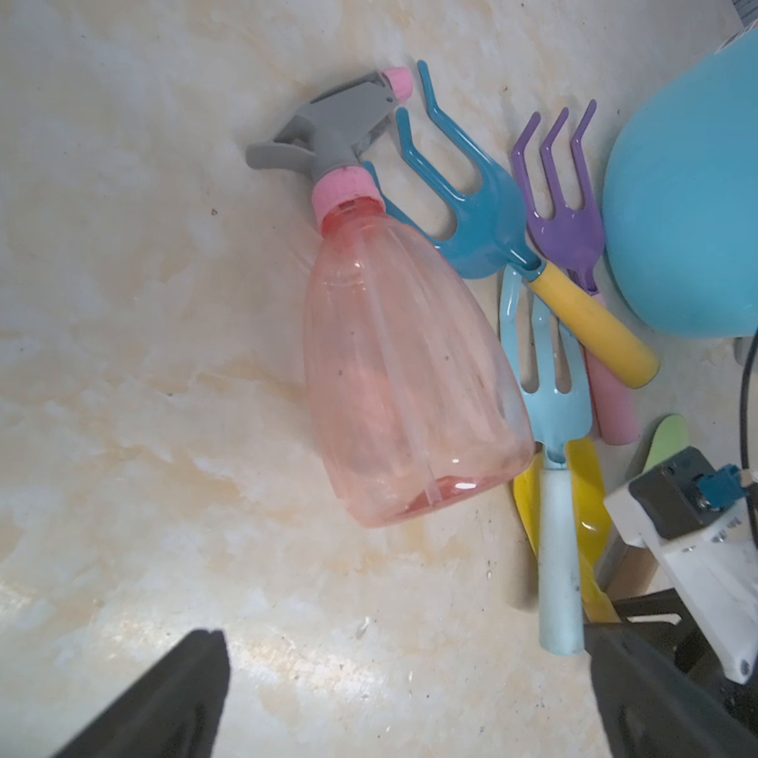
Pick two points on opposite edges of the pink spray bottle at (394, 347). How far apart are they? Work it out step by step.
Real span: about 16.9 cm
Opposite edges: (310, 102), (448, 505)
Span in the image = sqrt((448 - 310)^2 + (505 - 102)^2) = 426 px
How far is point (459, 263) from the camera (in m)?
0.237
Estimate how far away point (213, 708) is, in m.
0.088
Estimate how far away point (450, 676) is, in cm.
24.7
